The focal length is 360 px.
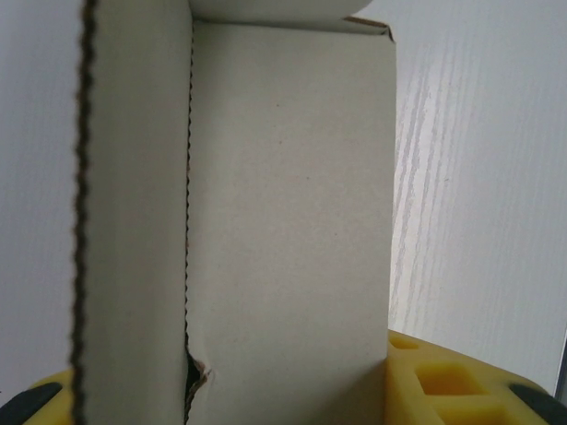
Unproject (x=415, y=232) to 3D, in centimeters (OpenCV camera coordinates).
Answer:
(6.4, 1.0, 17.6)

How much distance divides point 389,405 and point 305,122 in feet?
0.174

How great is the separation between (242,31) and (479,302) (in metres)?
0.174

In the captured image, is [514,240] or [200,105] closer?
[200,105]

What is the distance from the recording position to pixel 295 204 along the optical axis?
69 millimetres

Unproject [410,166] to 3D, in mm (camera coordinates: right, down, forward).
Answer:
(62, -22, 175)

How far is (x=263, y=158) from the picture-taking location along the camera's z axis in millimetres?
68

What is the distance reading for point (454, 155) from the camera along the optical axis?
0.585 feet

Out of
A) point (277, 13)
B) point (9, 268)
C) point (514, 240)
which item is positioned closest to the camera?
point (277, 13)

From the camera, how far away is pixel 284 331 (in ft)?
0.227

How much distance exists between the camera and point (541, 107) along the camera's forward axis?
0.606ft

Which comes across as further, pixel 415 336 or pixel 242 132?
pixel 415 336

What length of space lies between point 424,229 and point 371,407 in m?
0.122

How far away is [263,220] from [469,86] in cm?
16.1

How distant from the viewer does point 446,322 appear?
0.178 metres

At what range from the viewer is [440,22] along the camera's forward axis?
0.177 meters

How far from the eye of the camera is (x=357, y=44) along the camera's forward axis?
0.229 ft

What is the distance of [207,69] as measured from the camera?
67mm

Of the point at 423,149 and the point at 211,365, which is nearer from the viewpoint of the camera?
the point at 211,365

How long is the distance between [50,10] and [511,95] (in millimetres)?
227

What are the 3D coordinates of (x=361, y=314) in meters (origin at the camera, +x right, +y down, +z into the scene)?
(0.015, 0.020, 0.071)

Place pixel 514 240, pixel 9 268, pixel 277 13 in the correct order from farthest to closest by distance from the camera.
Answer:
pixel 514 240 → pixel 9 268 → pixel 277 13

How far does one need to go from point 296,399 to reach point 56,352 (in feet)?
0.470
